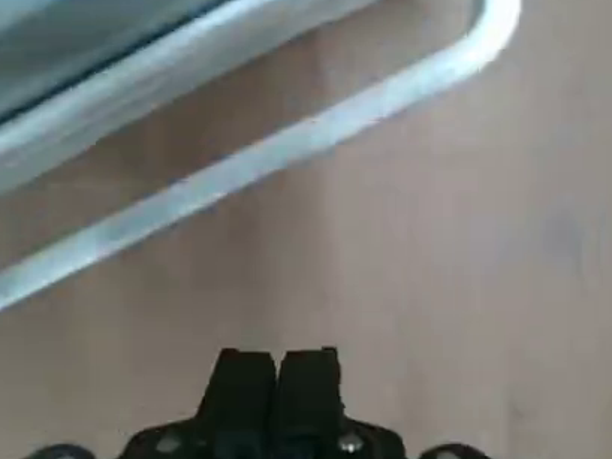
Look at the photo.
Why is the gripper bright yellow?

The gripper isn't yellow; it's black.

How far do you reckon the white handle seen at [205, 180] is from the spot at [96, 5]? [cm]

4.8 centimetres

Depth estimate for the spot at [605, 365], please. [cm]

39.3 centimetres

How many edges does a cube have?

Twelve.

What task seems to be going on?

The gripper may be approaching a bar handle, though the task isn't certain.

The spot at [436, 350] — depth? [cm]

39.9 centimetres

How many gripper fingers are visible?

Two.

Please tell me the depth of the white handle seen at [205, 180] as seen from the camera. [cm]

12.5 centimetres

